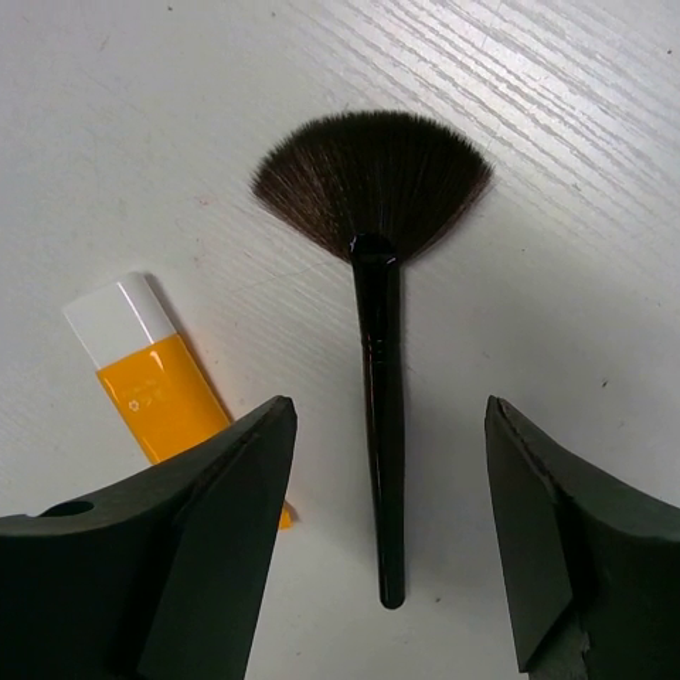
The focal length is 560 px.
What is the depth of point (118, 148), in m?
0.20
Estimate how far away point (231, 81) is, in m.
0.19
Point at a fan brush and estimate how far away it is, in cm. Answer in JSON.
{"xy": [380, 354], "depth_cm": 19.6}
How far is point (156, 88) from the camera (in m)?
0.19
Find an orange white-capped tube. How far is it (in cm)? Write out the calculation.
Position in the image: (157, 386)
Edges: (105, 391), (183, 344)
Size in the image = √((183 - 105)² + (391 - 344)²) = 91 px
True size ≈ 3.4 cm
Distance from the camera = focal length · true size / size in the image = 560 · 3.4 / 91 = 20.9 cm
